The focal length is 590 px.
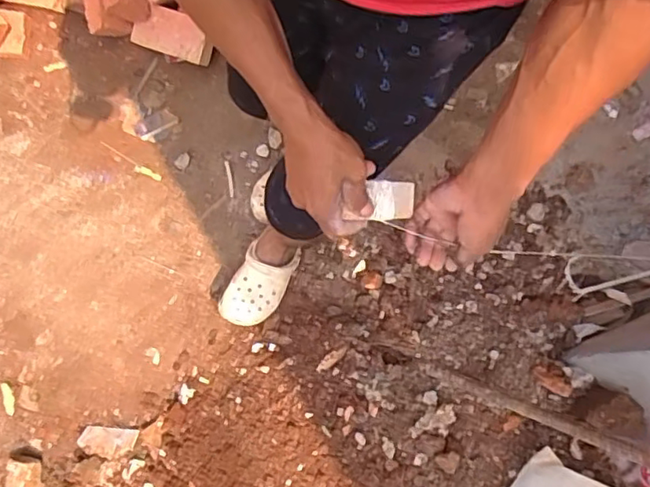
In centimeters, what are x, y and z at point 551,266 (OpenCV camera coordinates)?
(47.7, 5.3, 131.2)

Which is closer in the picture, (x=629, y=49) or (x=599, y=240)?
(x=629, y=49)

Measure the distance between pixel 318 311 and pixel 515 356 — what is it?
0.39 meters

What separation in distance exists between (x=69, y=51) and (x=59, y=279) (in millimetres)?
516

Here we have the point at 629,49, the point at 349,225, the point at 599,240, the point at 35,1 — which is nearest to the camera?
the point at 629,49

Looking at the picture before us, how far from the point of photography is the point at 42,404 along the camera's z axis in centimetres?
118.7

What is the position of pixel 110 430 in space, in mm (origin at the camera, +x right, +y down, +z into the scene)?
(-447, 386, 1158)

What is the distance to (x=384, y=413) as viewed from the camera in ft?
3.61

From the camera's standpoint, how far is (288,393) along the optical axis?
3.681ft

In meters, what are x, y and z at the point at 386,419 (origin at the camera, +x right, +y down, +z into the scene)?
(0.106, 0.328, 1.094)

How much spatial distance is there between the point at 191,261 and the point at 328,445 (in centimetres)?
47.8

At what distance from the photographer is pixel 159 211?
127.1 cm

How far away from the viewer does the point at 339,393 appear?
1126 millimetres

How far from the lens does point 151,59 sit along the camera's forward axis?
51.93 inches

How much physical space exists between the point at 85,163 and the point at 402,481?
93.2cm

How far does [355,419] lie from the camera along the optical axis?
3.612ft

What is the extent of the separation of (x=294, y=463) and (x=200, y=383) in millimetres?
257

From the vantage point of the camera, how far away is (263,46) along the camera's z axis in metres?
0.50

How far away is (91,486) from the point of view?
112.9 centimetres

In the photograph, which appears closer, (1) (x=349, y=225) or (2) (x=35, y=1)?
(1) (x=349, y=225)

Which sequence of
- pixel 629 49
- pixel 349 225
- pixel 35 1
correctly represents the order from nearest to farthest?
1. pixel 629 49
2. pixel 349 225
3. pixel 35 1

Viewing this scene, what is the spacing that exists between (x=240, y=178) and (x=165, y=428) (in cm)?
55.8

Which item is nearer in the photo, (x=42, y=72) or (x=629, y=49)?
(x=629, y=49)
